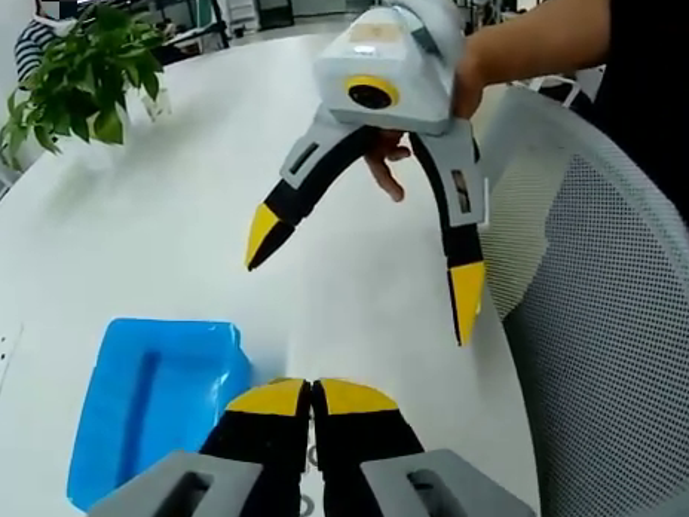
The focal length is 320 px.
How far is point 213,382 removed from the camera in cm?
22.8

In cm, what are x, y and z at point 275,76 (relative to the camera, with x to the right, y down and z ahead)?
(-18.8, -52.2, 77.8)

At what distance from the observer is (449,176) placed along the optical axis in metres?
0.17

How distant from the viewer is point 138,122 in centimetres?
66.2

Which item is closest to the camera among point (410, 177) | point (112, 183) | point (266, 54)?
point (410, 177)

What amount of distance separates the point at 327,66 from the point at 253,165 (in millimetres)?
338

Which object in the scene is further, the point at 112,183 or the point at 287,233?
the point at 112,183

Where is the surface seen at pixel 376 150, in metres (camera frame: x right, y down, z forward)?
(0.025, -0.080, 0.226)

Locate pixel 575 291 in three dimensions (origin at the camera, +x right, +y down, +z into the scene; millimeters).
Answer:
(200, 32, 215)

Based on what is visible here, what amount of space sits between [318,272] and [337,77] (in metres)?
0.20

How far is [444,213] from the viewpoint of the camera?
0.585ft

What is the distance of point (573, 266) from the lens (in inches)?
8.71

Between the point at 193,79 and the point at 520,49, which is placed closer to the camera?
the point at 520,49

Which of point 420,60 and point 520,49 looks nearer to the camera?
point 420,60

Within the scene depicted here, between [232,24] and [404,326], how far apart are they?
6.38m

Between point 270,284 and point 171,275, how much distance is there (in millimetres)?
119

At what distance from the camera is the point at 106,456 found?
6.08 inches

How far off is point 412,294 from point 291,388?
0.635 ft

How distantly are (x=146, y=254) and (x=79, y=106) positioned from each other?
32.5 centimetres

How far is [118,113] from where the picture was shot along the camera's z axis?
0.40 m

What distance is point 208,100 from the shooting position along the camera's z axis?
695 mm

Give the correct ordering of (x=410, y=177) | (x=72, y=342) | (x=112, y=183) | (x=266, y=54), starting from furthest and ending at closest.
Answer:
(x=266, y=54), (x=112, y=183), (x=410, y=177), (x=72, y=342)

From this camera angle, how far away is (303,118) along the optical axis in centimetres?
54.7
